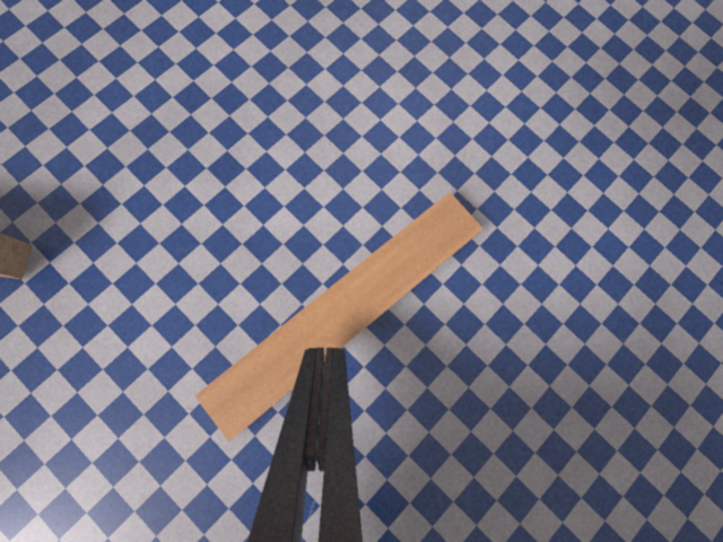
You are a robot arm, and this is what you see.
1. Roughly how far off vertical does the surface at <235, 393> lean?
90°
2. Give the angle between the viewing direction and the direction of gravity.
12°
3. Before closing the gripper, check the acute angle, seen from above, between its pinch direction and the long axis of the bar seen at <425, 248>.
40°
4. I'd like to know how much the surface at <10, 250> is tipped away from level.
90°
